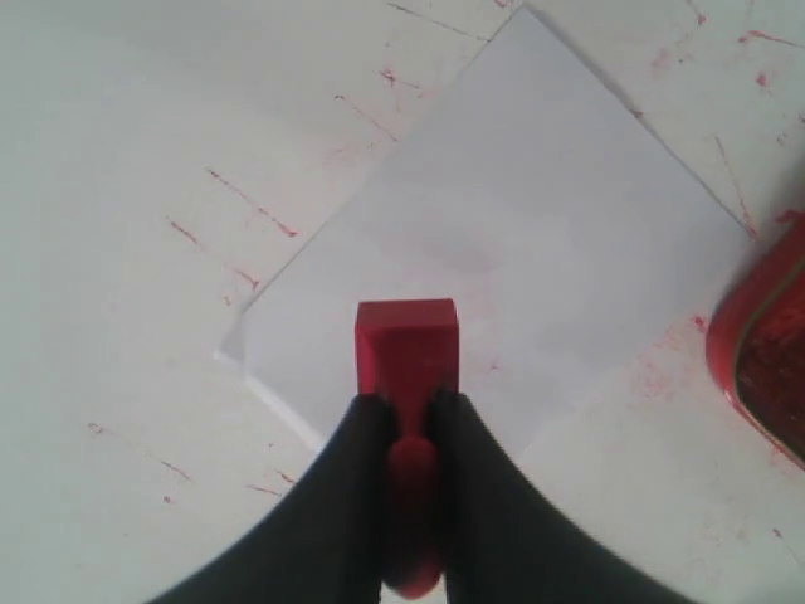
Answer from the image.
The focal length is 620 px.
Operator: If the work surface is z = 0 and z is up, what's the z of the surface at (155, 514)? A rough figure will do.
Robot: ~0 centimetres
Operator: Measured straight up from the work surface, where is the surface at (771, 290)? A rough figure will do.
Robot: ~2 centimetres
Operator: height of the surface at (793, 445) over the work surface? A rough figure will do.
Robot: ~2 centimetres
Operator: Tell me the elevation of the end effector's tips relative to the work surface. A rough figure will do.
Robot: ~10 centimetres
